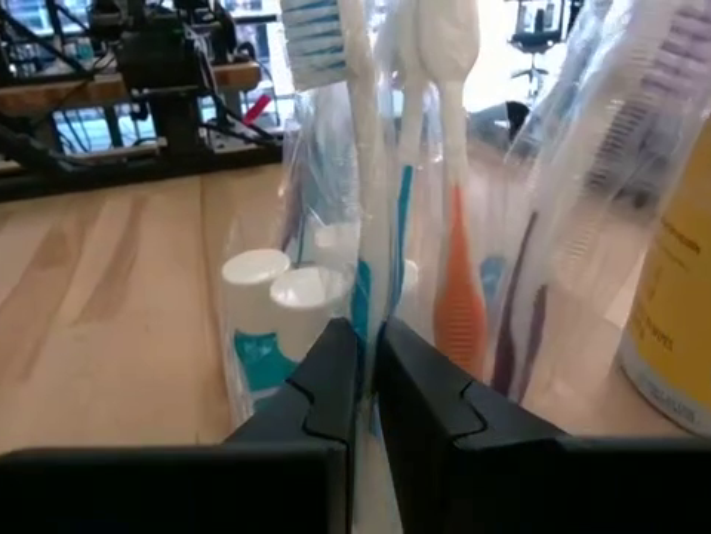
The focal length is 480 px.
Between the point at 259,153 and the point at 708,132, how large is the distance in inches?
17.70

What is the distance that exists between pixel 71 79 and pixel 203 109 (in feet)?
3.537

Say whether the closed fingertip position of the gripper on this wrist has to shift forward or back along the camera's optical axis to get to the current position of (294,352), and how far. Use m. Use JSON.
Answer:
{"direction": "forward", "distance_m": 0.033}

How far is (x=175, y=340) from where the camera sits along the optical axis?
276 millimetres

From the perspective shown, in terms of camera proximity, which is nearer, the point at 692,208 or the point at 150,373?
the point at 692,208

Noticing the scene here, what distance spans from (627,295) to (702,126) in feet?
0.464

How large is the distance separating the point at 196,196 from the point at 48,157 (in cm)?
17.3

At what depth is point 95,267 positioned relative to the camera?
355 mm

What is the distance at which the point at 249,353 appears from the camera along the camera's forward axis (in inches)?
5.90

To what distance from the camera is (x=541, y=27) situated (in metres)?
4.106

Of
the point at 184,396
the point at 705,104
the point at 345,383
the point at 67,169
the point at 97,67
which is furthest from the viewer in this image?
the point at 97,67

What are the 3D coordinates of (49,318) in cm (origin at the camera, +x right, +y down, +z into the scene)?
(-19.8, 3.3, 30.0)

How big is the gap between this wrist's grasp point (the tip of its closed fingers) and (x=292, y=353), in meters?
0.041

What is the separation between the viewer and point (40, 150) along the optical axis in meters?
0.488

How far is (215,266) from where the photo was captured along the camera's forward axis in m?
0.352

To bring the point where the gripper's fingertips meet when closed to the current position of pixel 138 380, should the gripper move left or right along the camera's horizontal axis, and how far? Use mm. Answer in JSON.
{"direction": "left", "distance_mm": 118}

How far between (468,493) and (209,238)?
36.4cm

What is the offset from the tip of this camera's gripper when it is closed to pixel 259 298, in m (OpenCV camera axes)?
(-0.033, -0.008, 0.035)

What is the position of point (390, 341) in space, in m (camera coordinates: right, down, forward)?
(0.006, 0.014, 0.093)

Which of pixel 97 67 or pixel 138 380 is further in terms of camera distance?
pixel 97 67

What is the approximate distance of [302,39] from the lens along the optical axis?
0.104 metres

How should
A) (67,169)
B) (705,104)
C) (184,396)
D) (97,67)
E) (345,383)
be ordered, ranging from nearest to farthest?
(345,383), (705,104), (184,396), (67,169), (97,67)

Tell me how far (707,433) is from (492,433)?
0.193 m

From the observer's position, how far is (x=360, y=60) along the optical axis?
101 mm

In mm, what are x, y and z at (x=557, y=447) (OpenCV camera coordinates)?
(17, 15, 41)

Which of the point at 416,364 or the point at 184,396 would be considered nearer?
the point at 416,364

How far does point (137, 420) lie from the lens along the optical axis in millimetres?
223
